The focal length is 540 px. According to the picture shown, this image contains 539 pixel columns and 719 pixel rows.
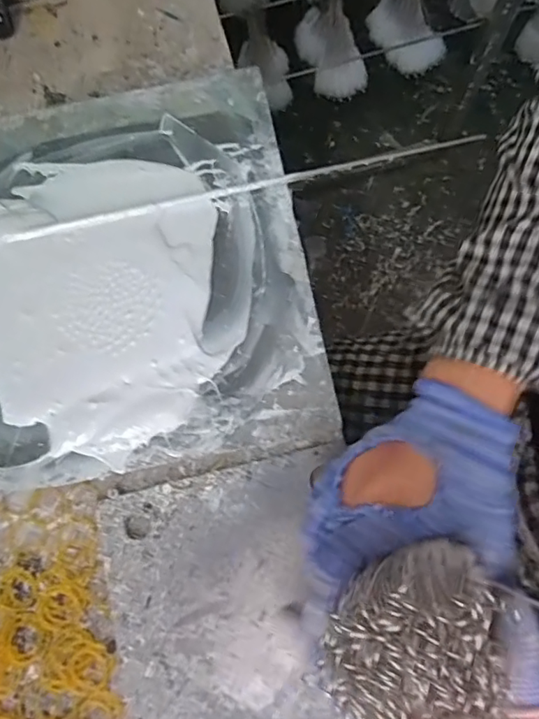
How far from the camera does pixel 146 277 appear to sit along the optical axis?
441 millimetres

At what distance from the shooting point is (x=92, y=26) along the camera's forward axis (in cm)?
52.3

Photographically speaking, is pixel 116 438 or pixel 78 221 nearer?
pixel 116 438

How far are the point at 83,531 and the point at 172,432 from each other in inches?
3.83

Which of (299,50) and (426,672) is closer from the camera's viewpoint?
(426,672)

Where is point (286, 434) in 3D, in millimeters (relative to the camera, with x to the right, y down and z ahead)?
(12, 57, 413)

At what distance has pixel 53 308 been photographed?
1.431 ft

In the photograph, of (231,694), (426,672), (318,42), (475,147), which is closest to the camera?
(426,672)

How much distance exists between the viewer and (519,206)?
336mm

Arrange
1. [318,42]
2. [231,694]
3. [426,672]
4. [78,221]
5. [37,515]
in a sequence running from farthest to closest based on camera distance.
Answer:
[318,42], [78,221], [37,515], [231,694], [426,672]

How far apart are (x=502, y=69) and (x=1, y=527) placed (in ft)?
4.687

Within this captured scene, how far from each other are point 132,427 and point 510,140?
334mm

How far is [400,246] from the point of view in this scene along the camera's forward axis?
1210 mm

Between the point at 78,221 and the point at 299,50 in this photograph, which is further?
the point at 299,50

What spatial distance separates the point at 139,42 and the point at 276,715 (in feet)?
1.920

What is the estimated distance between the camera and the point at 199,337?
431mm

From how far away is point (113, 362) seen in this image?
42.4cm

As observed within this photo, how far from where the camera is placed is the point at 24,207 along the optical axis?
46.0cm

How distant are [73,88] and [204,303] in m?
0.264

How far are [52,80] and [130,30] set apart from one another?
9.3 centimetres

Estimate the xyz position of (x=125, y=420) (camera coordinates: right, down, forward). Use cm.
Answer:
(-11.3, 4.6, 41.3)

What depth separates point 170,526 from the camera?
1.296 feet

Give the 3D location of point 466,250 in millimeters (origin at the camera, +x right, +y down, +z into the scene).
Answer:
(125, -70, 350)
